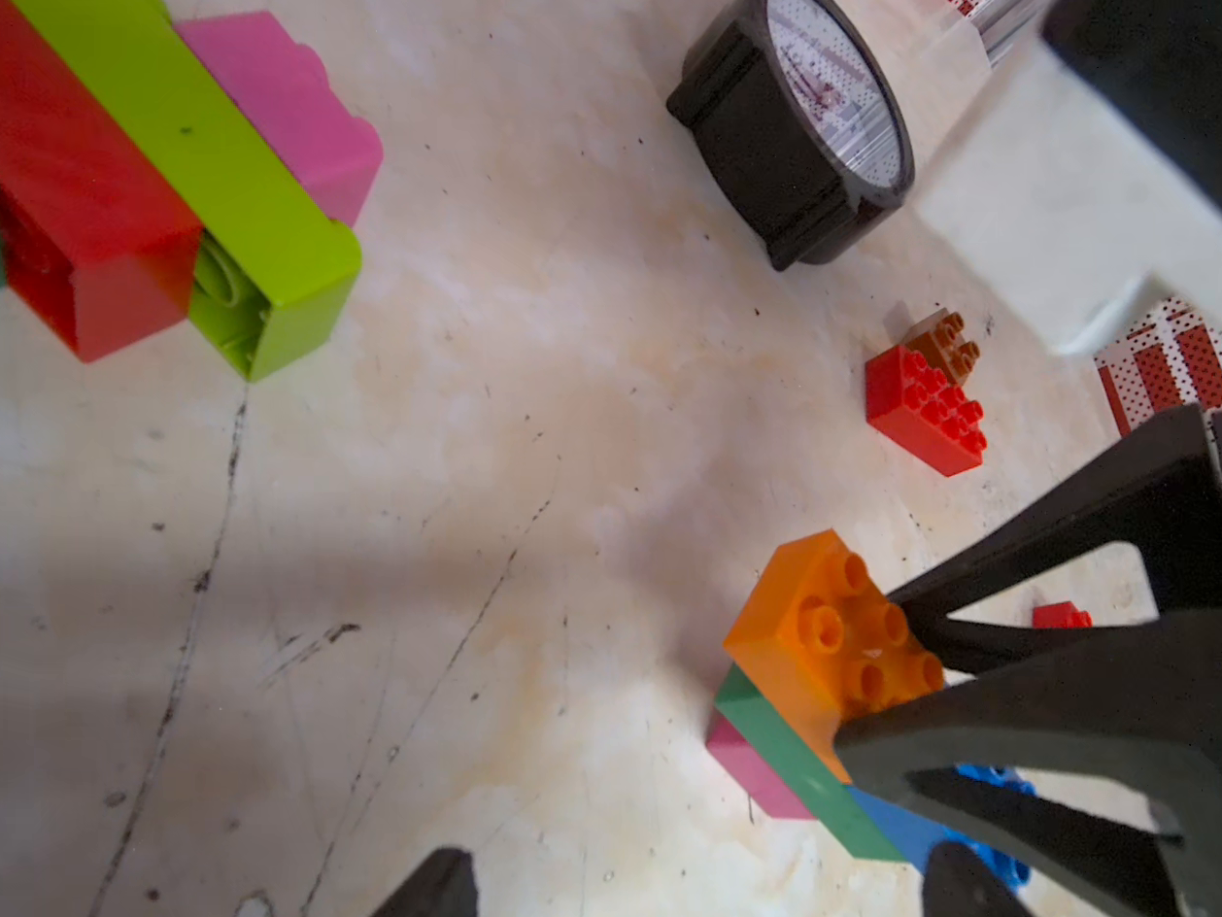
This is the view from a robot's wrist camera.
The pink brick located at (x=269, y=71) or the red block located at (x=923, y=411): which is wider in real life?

the red block

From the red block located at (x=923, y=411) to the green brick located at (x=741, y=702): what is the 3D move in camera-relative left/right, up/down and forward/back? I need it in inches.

left: 3.5 inches / down: 3.4 inches / back: 4.9 inches

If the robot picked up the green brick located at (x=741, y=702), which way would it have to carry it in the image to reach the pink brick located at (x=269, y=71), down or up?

up

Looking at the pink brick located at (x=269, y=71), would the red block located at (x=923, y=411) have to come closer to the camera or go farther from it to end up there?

closer

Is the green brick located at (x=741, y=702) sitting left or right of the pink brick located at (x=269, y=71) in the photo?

right

